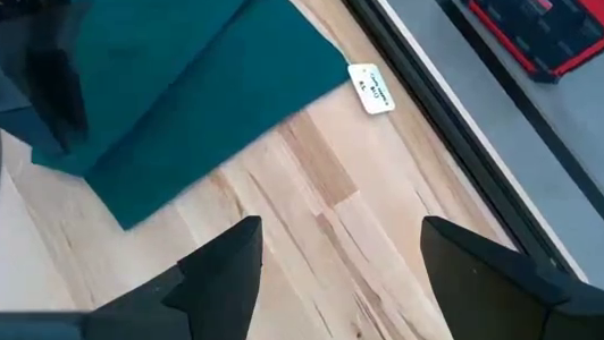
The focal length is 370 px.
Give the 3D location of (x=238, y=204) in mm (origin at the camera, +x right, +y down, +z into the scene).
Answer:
(-49, 27, 289)

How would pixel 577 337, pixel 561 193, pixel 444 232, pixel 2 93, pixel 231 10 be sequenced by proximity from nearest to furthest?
pixel 577 337 < pixel 444 232 < pixel 2 93 < pixel 231 10 < pixel 561 193

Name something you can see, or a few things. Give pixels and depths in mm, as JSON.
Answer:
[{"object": "small white tag", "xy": [371, 88], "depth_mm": 336}]

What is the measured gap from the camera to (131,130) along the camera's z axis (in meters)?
0.29

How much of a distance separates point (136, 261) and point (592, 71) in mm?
1902

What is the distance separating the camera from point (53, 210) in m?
0.27

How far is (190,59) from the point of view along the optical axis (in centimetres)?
31.4

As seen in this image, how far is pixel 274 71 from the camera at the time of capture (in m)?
0.32

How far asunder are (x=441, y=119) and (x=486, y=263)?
0.917 feet

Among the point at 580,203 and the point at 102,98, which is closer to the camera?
the point at 102,98

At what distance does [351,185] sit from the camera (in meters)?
0.31

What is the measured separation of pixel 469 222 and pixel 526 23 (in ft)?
4.40

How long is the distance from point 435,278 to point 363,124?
0.24 m

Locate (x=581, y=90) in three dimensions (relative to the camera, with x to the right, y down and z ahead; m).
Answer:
(1.157, -0.331, 1.476)

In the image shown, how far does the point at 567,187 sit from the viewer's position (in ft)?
4.37

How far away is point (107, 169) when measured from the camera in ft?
0.91

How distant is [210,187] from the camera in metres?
0.29

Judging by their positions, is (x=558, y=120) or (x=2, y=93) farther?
(x=558, y=120)
